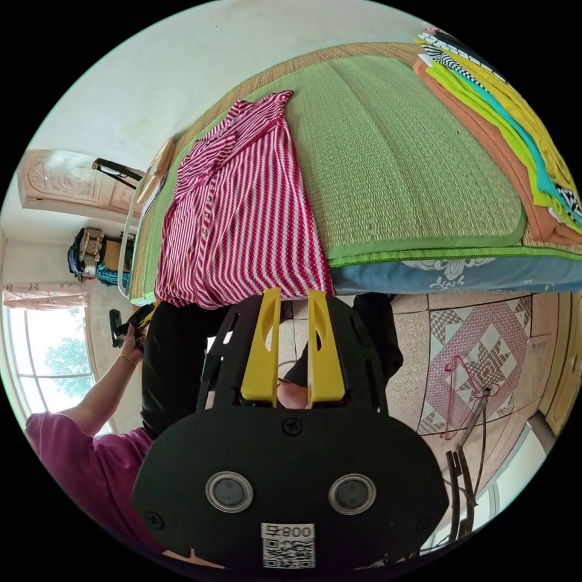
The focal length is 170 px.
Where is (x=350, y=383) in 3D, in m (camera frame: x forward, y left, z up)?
(0.063, -0.023, -0.036)

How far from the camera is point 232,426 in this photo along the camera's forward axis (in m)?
0.043

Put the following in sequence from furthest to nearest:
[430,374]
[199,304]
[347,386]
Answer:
[430,374], [199,304], [347,386]

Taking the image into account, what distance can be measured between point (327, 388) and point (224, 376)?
0.142 feet

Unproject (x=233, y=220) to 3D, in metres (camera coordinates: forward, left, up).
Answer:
(0.299, 0.117, 0.145)

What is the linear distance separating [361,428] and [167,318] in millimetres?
539

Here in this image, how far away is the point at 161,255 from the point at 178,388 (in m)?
0.446

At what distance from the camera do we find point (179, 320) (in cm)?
42.6

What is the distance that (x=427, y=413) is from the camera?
54.5 cm

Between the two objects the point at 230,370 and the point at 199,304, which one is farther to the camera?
the point at 199,304

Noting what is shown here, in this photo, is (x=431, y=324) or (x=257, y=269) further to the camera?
(x=431, y=324)

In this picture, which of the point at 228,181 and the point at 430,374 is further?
the point at 430,374

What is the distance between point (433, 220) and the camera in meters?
0.154

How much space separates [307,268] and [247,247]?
0.398 feet

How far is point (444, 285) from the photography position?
0.617 ft

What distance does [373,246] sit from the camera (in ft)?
0.616

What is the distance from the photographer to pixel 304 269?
232mm

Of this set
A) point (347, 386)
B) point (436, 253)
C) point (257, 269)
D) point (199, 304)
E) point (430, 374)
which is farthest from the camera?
point (430, 374)

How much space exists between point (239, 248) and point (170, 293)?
31.3cm

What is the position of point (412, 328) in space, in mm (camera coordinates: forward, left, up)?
(621, -506, -137)

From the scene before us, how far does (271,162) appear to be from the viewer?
27.1 centimetres

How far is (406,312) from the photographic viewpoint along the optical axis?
0.635 meters

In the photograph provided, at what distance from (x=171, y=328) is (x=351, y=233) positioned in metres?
0.498
